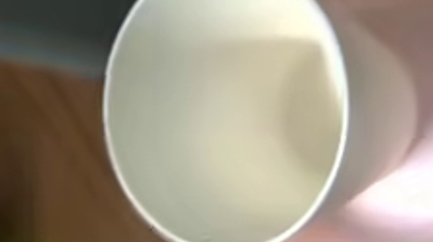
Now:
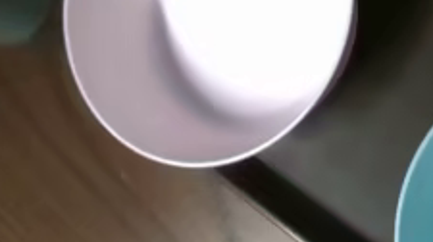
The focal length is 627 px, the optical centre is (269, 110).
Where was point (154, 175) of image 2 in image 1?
hidden
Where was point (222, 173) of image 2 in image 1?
out of view
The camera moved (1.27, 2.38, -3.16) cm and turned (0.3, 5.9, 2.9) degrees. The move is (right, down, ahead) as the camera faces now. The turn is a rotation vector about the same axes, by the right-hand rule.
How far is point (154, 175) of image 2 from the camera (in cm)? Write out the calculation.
In image 1: hidden, so can't triangulate
Estimated depth ≈ 28.8 cm
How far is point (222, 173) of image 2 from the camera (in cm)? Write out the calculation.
In image 1: out of view, so can't triangulate
Estimated depth ≈ 27.3 cm
